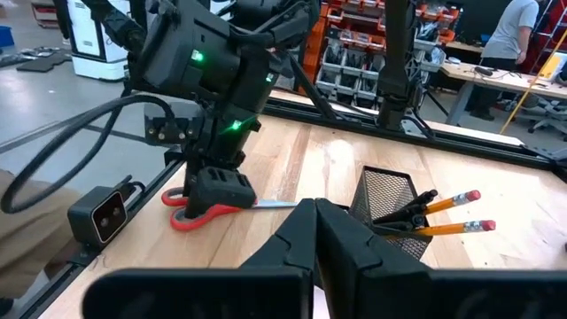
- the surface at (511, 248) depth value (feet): 1.3
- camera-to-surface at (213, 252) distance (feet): 1.0
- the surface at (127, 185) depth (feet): 1.1
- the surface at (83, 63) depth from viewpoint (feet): 8.8
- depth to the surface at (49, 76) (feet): 8.8
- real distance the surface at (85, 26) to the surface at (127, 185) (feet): 9.6
